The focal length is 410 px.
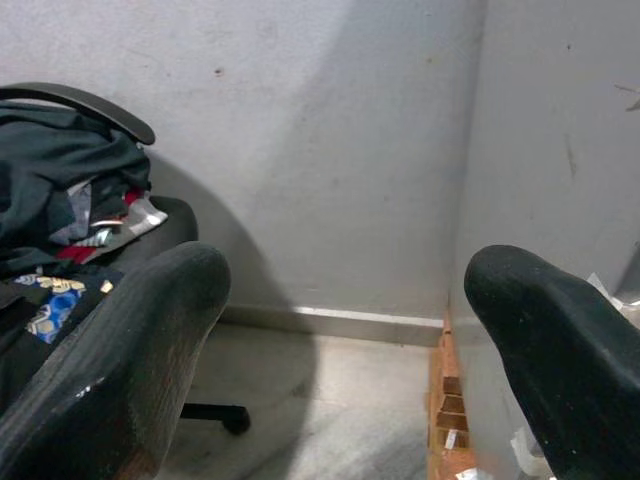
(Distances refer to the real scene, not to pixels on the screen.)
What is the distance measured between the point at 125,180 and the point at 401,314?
62.2 centimetres

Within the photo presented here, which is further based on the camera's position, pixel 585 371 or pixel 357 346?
pixel 357 346

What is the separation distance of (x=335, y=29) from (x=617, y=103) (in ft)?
1.509

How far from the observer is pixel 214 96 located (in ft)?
2.259

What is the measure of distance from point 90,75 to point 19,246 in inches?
13.73

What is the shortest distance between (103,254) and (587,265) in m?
0.590

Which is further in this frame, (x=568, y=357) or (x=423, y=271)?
(x=423, y=271)

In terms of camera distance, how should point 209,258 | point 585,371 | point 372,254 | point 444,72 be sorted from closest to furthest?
1. point 585,371
2. point 209,258
3. point 444,72
4. point 372,254

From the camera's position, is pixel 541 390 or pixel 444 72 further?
pixel 444 72

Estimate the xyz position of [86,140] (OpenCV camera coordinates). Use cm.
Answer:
(-34.7, -14.9, 60.6)

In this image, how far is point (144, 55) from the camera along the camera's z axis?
667 millimetres

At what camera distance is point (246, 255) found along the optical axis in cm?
90.4

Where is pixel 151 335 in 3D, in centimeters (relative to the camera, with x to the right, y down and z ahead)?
(-2.7, 1.5, 6.5)

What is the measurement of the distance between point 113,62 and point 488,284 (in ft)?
2.533

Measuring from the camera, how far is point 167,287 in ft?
0.243

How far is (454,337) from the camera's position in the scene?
2.456 ft

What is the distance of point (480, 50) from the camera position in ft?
1.845

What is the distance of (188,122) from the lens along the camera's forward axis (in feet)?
2.389

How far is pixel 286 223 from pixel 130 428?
772 millimetres

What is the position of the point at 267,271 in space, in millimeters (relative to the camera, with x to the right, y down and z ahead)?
(-119, 69, 923)

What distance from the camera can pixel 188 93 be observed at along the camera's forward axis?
69.4 centimetres

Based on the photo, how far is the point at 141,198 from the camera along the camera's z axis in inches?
25.57

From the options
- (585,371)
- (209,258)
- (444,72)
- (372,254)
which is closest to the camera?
(585,371)
